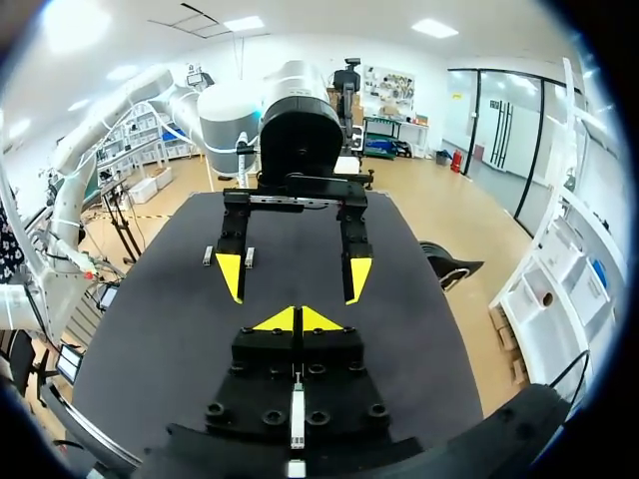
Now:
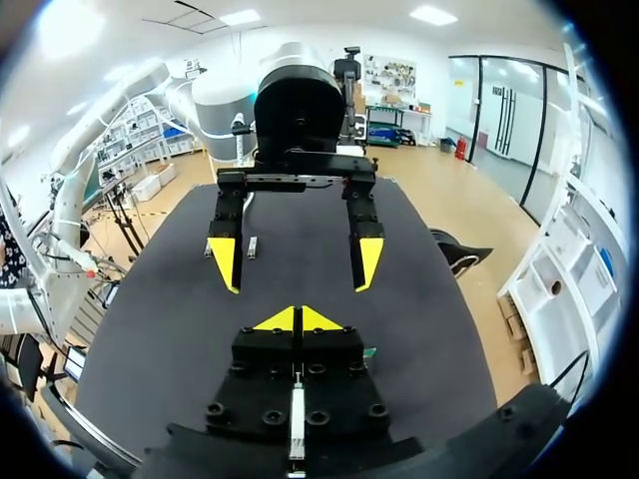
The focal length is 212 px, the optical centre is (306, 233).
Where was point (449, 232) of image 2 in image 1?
[442, 244]
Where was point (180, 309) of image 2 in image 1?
[179, 314]
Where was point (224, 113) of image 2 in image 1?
[227, 129]
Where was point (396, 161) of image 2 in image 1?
[392, 173]
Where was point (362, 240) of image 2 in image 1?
[353, 260]
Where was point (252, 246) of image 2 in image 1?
[249, 257]
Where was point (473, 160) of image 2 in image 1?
[469, 172]
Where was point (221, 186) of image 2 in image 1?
[227, 205]
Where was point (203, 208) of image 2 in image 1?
[200, 215]
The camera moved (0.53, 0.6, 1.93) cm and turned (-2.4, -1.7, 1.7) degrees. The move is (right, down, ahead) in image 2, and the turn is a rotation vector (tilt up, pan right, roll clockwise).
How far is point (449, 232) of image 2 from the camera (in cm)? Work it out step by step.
Match in image 1: (442, 244)
Lens distortion: too large to triangulate
Estimated depth: about 156.3 cm
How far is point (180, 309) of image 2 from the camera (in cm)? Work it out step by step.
Match in image 1: (179, 314)
Lens distortion: too large to triangulate
Estimated depth: about 29.2 cm
